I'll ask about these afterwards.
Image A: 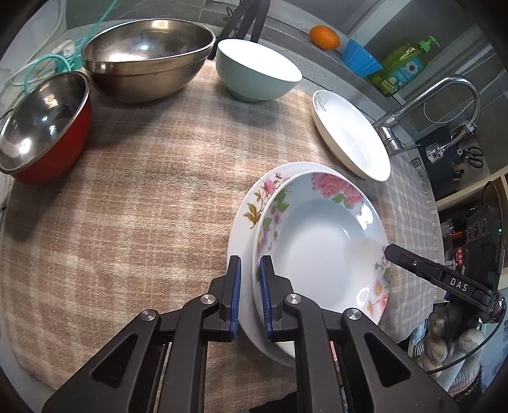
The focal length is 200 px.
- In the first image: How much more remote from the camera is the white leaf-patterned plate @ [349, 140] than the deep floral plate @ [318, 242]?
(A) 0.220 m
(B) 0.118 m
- B
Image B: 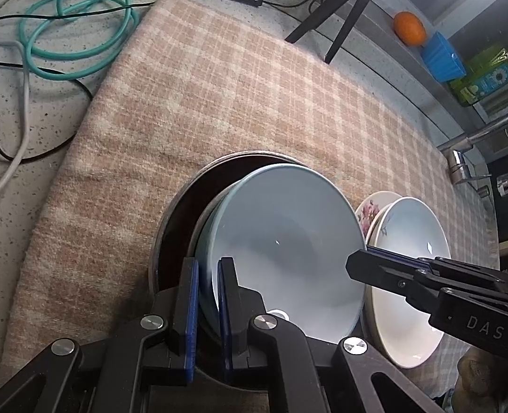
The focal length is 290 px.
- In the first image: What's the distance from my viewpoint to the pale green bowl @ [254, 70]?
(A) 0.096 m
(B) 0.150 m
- B
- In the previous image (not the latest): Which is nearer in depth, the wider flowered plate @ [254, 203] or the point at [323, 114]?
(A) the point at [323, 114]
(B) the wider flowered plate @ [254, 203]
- B
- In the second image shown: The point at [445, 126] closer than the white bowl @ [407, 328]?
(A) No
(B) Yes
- A
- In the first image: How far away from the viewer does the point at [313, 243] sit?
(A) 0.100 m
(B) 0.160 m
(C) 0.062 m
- B
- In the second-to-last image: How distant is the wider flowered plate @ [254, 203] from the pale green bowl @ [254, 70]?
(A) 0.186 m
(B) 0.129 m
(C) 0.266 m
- B
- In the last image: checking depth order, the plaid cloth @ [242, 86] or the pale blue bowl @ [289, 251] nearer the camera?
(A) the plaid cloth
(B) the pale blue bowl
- B
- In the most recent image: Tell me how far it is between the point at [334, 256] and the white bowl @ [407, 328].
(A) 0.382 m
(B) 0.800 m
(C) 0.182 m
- C
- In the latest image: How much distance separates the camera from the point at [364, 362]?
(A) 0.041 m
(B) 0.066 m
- B
